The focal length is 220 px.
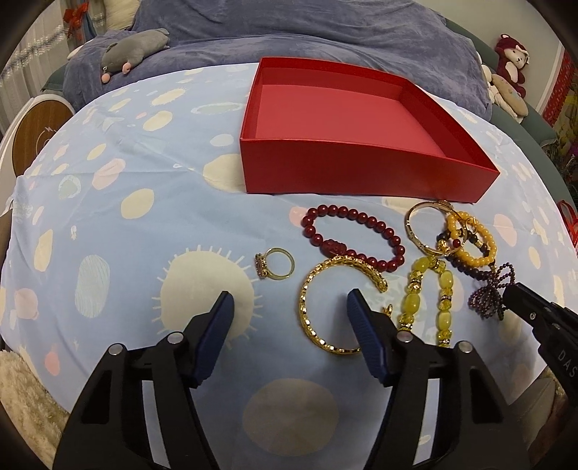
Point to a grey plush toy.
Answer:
[134,47]

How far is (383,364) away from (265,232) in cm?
10.8

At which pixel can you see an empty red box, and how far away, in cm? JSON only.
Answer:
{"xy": [346, 119], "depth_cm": 23.7}

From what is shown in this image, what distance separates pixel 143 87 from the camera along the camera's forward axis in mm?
322

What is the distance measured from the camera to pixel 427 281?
135 mm

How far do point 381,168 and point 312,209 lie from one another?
0.191ft

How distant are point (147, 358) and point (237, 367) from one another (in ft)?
0.173

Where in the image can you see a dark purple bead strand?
(487, 293)

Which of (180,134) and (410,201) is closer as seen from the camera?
(410,201)

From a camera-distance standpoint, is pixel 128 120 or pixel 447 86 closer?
pixel 128 120

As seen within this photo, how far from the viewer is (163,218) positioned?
0.485ft

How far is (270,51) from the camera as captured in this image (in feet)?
2.100

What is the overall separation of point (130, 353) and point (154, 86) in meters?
0.479

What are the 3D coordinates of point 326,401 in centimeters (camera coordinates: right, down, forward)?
(2.0, 8.9, 9.3)

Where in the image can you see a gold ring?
(275,264)

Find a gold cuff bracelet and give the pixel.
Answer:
[317,307]

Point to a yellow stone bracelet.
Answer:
(427, 300)

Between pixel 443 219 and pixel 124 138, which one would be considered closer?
pixel 443 219

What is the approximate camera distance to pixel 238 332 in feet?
0.368

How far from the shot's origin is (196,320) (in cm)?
8.6

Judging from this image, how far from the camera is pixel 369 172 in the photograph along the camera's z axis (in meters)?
0.148

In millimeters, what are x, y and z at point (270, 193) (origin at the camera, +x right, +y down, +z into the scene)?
(-15, -31, 164)

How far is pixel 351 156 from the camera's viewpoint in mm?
135
